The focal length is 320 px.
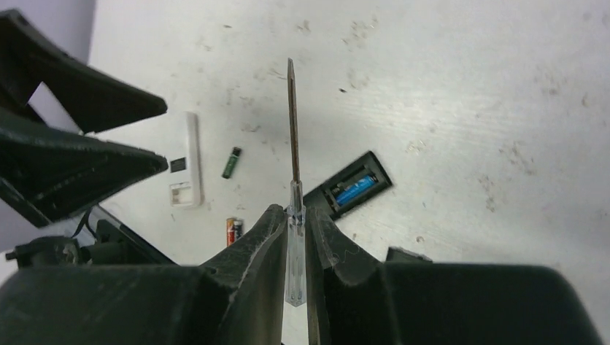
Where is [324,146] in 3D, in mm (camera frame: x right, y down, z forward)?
(20, -27, 334)

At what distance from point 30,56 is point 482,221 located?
0.368 metres

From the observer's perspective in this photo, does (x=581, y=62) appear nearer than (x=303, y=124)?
Yes

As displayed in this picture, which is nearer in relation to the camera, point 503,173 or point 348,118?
point 503,173

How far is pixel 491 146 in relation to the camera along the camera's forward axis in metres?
0.251

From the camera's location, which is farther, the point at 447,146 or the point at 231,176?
the point at 231,176

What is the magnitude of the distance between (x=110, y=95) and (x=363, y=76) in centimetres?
22.7

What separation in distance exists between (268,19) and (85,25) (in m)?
0.496

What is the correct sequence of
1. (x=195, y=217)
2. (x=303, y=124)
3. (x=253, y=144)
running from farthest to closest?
(x=195, y=217)
(x=253, y=144)
(x=303, y=124)

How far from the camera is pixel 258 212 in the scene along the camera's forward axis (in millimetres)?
383

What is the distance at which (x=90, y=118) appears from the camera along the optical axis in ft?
0.885

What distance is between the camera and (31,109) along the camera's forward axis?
0.737ft

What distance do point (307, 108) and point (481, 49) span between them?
16.9 centimetres

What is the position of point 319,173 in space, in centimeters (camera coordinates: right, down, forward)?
(1.5, 0.1, 33.7)

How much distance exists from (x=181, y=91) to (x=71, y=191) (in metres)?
0.295

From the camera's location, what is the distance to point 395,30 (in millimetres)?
293

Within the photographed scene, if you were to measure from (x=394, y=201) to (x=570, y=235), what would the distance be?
0.420ft

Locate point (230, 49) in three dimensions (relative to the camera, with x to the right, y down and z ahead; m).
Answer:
(-0.097, -0.160, 0.410)

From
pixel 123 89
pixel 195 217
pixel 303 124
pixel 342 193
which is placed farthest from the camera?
pixel 195 217

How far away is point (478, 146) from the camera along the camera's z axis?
10.08 inches

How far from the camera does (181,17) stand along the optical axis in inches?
18.40

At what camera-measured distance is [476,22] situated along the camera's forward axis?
256 mm

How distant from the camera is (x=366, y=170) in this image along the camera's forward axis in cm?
30.1
